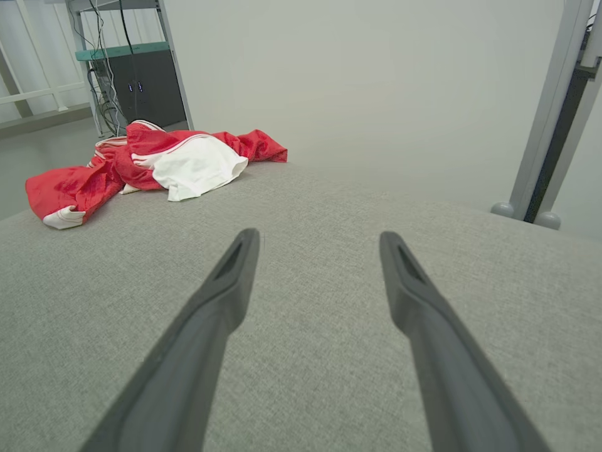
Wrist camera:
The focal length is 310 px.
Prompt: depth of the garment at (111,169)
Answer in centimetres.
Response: ~43.6cm

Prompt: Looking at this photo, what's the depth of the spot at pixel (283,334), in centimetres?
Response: ~20.5cm

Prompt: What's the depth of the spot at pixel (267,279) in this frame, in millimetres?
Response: ~250mm

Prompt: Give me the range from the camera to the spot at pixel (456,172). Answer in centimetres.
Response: ~60.5cm

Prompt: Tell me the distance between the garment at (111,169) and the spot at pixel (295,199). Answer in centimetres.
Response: ~26.5cm

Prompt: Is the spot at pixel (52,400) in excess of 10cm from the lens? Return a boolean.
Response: True

